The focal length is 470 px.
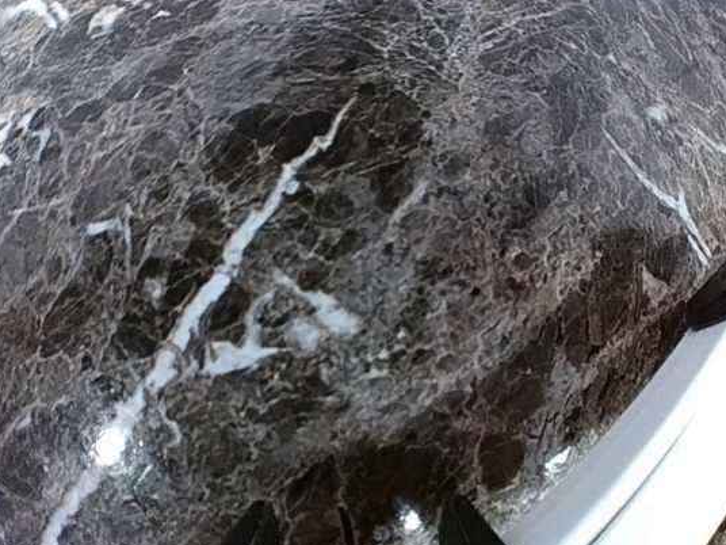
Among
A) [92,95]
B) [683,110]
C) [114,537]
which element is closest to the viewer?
[114,537]

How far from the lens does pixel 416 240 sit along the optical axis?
136mm

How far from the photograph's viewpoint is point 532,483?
12.7 cm

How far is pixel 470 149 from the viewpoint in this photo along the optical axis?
145 mm

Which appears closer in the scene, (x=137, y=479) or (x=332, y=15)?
(x=137, y=479)

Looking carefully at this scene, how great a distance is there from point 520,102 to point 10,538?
22.5cm

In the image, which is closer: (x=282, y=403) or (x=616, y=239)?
(x=282, y=403)

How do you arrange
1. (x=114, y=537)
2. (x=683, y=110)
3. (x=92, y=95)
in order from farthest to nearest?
(x=683, y=110) > (x=92, y=95) > (x=114, y=537)

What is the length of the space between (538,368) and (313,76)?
116mm

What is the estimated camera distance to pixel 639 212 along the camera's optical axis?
153mm

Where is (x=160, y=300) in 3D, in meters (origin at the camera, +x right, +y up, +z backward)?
(-0.056, -0.008, -0.120)

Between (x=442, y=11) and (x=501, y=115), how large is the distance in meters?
0.049

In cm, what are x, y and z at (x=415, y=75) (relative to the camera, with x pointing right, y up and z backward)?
(1.8, 6.7, -14.8)

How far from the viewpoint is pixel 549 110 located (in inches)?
6.08

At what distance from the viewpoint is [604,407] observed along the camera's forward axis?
0.135 m

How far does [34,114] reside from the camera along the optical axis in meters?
0.124

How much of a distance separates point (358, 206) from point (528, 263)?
5.6 cm

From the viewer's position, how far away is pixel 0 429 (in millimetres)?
104

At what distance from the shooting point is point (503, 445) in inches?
5.03

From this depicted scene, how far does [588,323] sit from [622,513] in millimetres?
77

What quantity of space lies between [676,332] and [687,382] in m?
0.071

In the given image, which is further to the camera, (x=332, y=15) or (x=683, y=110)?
(x=683, y=110)

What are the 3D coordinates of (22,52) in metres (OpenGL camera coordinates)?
(-0.127, 0.083, -0.127)
